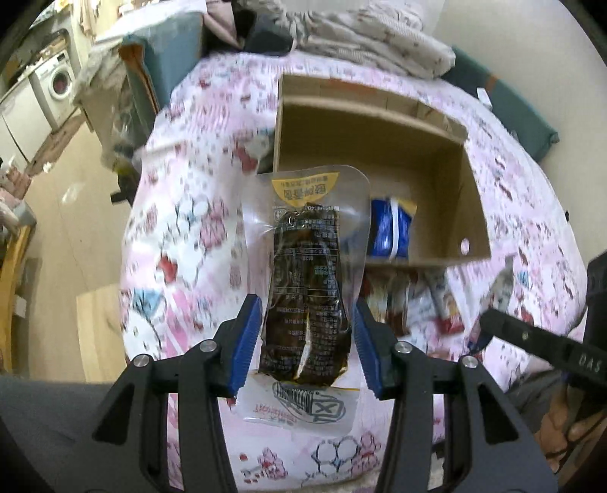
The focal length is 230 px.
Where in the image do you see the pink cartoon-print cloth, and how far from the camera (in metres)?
(182,228), 0.291 metres

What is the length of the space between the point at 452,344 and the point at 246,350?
31.0 centimetres

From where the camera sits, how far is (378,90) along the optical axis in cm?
37.6

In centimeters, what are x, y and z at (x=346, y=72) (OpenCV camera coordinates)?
(14.4, -59.5, 64.6)

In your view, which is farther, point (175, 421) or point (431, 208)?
point (431, 208)

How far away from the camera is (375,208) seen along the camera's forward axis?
31.0 cm

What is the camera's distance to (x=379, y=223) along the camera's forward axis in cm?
29.5

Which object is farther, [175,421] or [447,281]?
[447,281]

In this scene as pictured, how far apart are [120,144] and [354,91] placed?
0.619 metres

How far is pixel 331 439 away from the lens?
18.9cm

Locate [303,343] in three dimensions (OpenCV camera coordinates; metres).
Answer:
(-0.001, 0.049, 0.107)

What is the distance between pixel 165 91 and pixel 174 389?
0.563 m

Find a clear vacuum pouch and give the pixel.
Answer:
(307, 296)

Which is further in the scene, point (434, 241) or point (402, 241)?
point (434, 241)

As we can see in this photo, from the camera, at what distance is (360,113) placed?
0.253 m

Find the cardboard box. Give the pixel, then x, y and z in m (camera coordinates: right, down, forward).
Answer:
[379,152], at (0.114, -0.139, 0.325)

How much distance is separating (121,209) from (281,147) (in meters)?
0.933

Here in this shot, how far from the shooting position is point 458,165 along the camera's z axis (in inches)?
11.51

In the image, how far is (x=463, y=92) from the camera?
0.830m

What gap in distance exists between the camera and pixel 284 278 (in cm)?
11.3
